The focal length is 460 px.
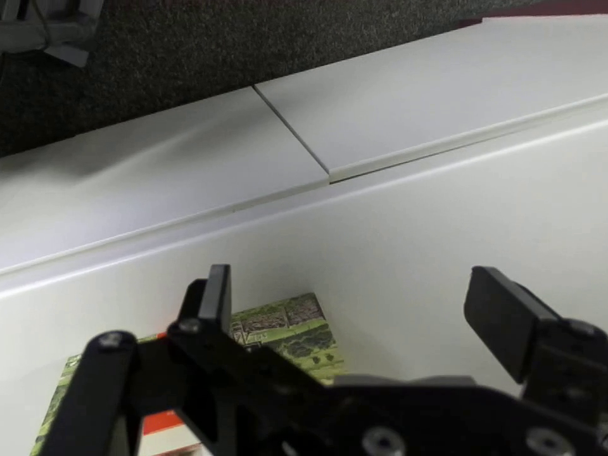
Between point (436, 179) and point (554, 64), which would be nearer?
point (436, 179)

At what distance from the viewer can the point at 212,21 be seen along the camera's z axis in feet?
3.80

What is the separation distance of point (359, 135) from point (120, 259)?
317 mm

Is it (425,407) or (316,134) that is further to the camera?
(316,134)

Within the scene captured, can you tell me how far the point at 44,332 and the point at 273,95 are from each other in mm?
670

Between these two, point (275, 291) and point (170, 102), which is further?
point (170, 102)

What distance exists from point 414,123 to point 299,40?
785mm

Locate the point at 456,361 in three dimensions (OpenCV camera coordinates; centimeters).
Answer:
(17.0, 15.0, 53.7)

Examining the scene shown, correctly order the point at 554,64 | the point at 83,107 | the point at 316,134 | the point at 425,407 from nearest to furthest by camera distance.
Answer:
the point at 425,407 → the point at 316,134 → the point at 554,64 → the point at 83,107

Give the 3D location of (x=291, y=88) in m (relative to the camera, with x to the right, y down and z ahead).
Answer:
(-0.027, -0.289, 0.968)

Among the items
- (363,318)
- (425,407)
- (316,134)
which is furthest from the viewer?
(316,134)

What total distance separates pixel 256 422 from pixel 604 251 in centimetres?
53.5

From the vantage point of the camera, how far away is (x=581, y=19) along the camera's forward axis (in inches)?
37.07

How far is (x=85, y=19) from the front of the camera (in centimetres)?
98.6

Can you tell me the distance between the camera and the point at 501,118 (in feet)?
1.68

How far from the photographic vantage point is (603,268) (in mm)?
525

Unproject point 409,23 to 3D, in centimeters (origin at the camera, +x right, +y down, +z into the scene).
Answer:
(28.6, -56.0, 130.2)

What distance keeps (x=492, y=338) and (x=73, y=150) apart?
0.94m

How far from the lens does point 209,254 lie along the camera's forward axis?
0.41 metres

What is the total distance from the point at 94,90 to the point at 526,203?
1058 mm

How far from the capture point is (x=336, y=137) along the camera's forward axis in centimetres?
57.8

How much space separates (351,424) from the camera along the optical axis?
0.249 ft

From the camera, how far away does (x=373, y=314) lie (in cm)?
48.1
